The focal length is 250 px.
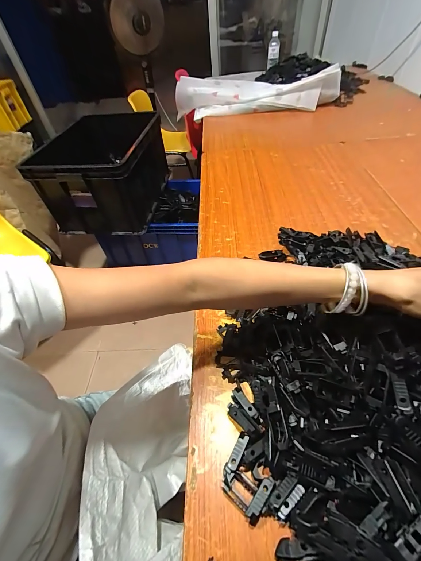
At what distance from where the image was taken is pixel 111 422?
406 millimetres

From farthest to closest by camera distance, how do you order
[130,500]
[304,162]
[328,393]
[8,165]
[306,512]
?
[8,165], [304,162], [130,500], [328,393], [306,512]

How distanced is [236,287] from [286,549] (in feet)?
0.881

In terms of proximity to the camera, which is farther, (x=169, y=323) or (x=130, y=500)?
(x=169, y=323)

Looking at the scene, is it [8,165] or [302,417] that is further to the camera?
[8,165]

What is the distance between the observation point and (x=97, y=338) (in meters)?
1.117

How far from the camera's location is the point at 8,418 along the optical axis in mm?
207

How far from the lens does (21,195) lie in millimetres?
1097

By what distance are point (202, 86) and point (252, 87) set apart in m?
0.227

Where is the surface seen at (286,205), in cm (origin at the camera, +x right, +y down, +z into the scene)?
(20.5, -20.1, 67.9)

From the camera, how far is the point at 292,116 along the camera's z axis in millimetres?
1133

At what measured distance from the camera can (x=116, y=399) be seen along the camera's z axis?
1.357 feet

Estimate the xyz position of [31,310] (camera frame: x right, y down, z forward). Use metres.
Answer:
(-0.151, 0.025, 0.213)

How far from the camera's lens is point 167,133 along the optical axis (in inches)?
68.69

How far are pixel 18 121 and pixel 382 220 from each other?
2683mm

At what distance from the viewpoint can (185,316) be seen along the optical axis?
116.8cm

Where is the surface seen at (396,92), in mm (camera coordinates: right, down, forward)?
(903, -918, 1233)

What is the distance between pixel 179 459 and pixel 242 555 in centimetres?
30.5

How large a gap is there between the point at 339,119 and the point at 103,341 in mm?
1368

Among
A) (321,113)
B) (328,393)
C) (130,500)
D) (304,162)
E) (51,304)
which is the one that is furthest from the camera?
(321,113)

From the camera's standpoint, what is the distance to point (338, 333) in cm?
32.8

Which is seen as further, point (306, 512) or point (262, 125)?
point (262, 125)

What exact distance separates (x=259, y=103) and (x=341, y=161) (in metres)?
0.550
